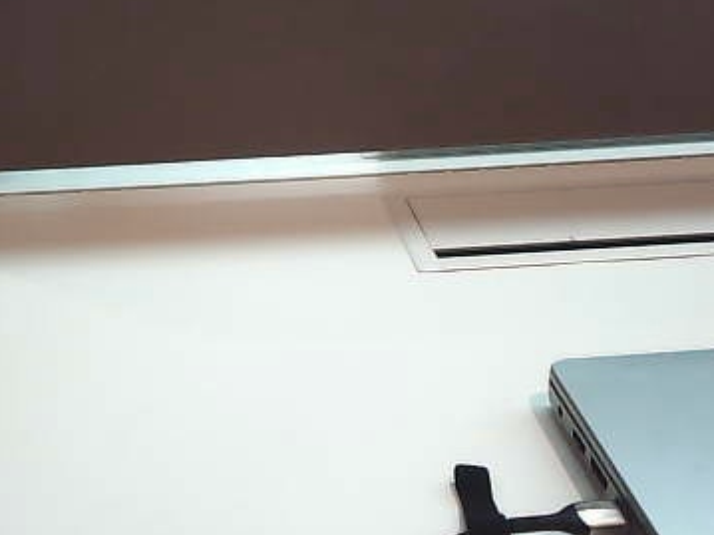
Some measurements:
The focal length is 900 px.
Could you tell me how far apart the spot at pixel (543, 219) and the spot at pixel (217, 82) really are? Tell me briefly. About 230mm apart.
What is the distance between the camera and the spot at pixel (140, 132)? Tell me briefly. 601mm or so.
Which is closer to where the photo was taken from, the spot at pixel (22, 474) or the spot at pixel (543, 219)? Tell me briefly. Should be the spot at pixel (22, 474).
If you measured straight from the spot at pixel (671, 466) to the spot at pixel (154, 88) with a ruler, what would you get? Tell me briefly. Approximately 396mm.
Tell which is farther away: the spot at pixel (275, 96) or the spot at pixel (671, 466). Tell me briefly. The spot at pixel (275, 96), by depth.
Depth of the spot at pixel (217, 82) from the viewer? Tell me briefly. 591mm or so.
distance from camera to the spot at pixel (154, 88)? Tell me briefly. It's 586mm away.
